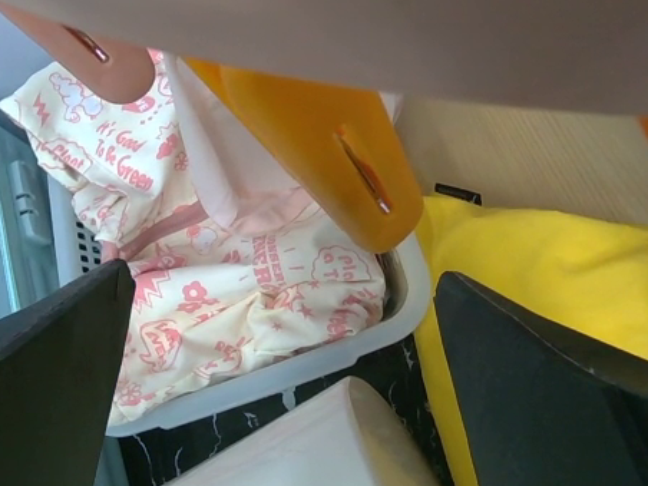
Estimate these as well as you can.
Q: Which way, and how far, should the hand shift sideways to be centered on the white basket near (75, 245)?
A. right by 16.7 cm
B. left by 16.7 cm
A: B.
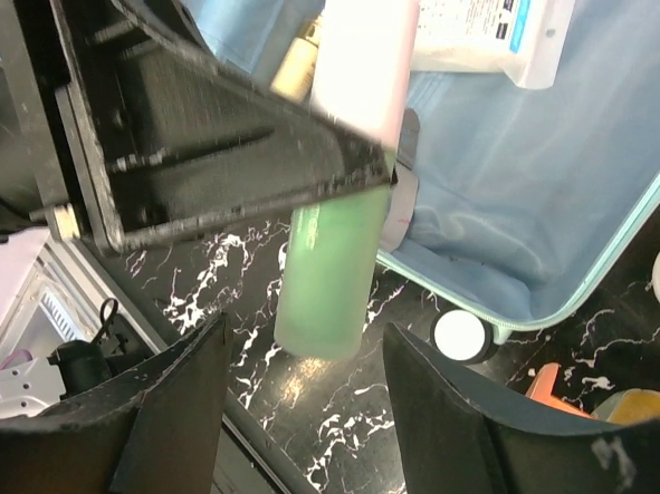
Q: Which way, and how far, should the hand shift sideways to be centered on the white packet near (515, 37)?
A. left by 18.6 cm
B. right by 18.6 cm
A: B.
